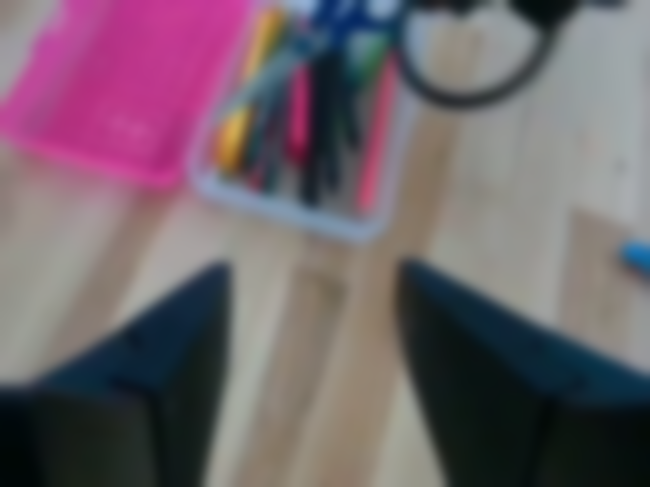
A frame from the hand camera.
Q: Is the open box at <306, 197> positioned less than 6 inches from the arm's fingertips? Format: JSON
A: {"value": false}
